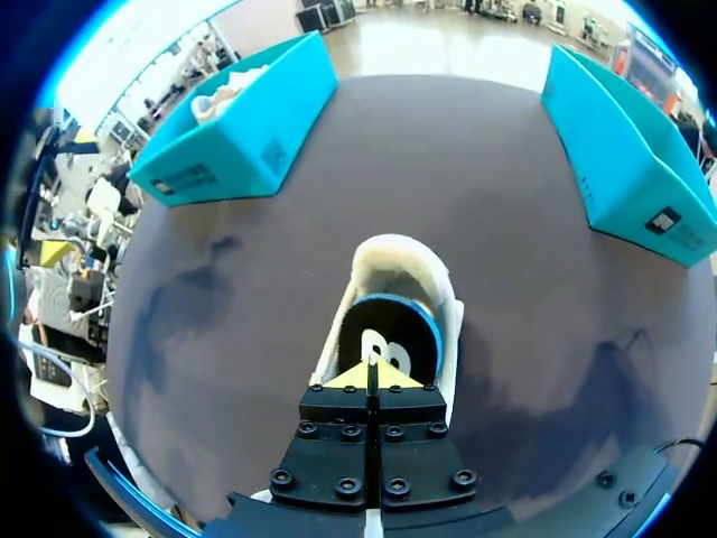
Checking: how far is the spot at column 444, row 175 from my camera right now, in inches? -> 9.8
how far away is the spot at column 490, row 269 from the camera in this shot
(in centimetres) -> 20.7
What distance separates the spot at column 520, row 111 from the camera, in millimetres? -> 265
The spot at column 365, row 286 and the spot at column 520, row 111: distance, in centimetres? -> 40.1
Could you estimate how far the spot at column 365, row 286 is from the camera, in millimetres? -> 119
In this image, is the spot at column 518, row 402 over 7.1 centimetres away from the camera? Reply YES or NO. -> YES
